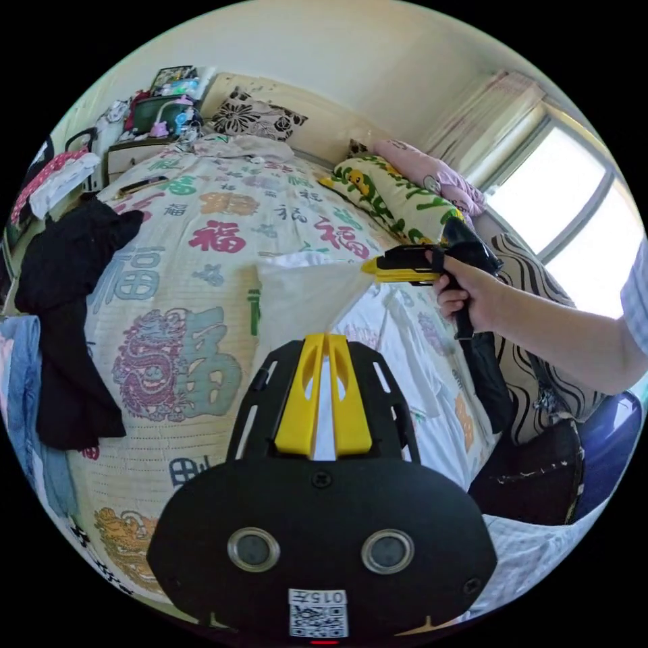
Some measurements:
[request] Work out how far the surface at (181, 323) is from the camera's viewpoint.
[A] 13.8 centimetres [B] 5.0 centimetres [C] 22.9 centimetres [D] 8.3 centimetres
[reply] C
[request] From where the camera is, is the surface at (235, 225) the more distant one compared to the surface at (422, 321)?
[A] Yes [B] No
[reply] B
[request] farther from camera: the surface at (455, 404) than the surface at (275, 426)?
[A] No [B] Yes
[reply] B
